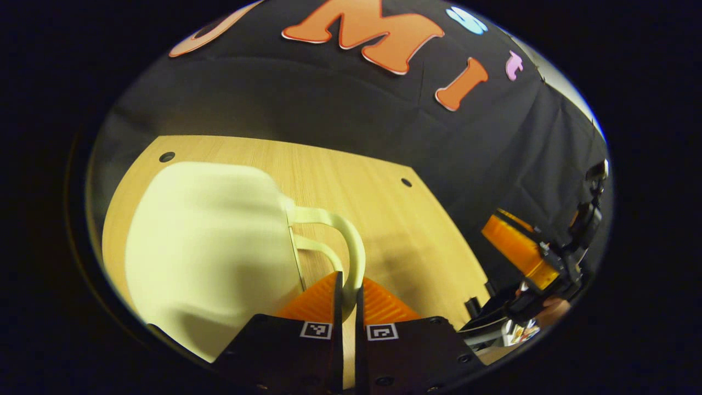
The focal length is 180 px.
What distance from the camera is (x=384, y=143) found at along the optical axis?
65.6cm

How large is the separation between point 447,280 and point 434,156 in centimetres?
64.2

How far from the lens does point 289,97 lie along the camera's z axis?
39.1 centimetres

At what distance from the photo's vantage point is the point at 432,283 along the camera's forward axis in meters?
0.419

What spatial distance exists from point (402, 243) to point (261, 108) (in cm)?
61.2

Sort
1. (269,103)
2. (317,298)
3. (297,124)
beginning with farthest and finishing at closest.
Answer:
(297,124), (269,103), (317,298)

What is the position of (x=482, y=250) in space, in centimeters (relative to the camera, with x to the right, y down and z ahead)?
(83.9, 35.5, 84.3)

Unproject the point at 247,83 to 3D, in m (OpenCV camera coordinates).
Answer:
(-0.269, -0.351, 0.297)

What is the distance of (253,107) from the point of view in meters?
0.378

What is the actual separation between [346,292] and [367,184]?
52.9cm

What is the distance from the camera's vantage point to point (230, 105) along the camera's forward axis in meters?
0.336

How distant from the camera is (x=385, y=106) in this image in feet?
1.630

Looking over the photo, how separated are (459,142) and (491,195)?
340mm

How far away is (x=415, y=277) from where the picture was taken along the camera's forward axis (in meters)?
0.415

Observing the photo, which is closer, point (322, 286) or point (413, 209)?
point (322, 286)

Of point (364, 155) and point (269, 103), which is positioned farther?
point (364, 155)

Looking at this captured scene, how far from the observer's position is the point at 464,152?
72.5 cm
